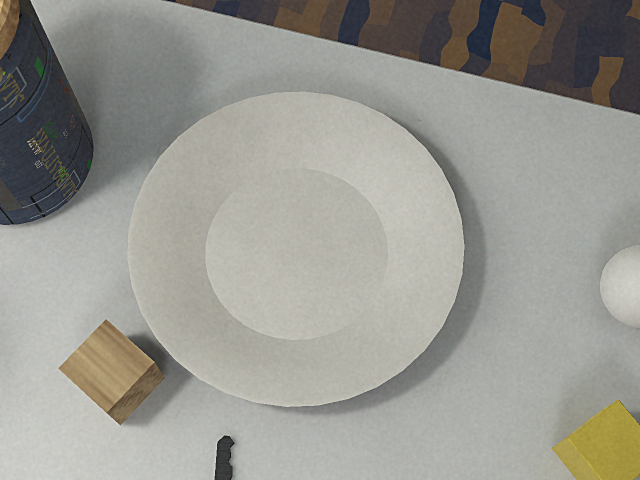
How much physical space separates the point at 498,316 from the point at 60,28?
0.283 m

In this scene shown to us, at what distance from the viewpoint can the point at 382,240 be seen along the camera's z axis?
46.3 centimetres

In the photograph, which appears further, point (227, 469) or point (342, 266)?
point (342, 266)

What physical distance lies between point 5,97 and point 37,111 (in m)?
0.027

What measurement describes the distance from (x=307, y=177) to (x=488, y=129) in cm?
10.0

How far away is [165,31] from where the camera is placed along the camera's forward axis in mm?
510

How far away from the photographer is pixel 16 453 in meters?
0.428

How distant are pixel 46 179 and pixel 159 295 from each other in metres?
0.076

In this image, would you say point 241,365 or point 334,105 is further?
point 334,105

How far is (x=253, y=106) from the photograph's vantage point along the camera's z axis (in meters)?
0.471

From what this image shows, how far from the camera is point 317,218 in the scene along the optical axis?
467mm

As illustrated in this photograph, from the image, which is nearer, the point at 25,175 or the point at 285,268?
the point at 25,175

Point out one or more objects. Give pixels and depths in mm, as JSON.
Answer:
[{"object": "plate", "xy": [295, 249], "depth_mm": 461}]

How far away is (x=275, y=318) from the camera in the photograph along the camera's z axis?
44.8cm

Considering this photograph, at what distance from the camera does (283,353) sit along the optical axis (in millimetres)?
438

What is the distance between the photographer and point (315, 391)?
421 mm

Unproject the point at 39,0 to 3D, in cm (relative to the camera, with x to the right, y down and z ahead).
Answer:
(-15.6, -13.3, 51.6)

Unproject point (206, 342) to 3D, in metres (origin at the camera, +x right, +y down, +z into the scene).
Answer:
(-0.053, 0.048, 0.433)
